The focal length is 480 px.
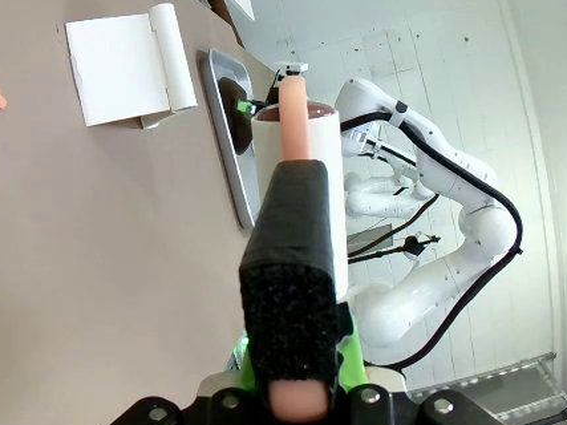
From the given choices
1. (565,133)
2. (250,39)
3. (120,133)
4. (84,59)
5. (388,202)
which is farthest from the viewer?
(250,39)

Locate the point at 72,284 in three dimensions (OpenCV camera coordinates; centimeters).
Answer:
(-16.2, 5.7, 34.5)

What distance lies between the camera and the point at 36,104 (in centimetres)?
33.9

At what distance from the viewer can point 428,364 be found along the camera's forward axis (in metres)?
4.15

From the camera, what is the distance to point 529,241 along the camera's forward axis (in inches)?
148.28

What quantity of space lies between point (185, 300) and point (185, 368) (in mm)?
82

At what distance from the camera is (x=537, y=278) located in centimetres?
380.8

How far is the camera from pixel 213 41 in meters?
0.96

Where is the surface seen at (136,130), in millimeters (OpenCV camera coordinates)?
(-164, -90, 515)

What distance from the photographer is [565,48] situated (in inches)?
106.28

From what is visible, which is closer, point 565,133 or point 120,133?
point 120,133

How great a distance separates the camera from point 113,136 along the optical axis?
1.511ft

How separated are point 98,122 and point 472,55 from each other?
150.71 inches

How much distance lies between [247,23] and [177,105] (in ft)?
12.43

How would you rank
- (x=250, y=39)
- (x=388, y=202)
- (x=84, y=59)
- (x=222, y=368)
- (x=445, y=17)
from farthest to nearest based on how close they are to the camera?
(x=250, y=39) > (x=445, y=17) > (x=388, y=202) > (x=222, y=368) > (x=84, y=59)

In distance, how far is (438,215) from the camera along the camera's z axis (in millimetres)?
3810

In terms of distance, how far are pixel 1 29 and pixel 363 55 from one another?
12.412 ft

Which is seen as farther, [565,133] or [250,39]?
[250,39]

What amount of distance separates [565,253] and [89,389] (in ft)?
12.86

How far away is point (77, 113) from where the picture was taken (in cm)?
39.9

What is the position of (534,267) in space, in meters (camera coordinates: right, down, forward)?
(2.177, 0.497, 3.796)

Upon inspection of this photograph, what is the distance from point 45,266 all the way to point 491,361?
4.48m
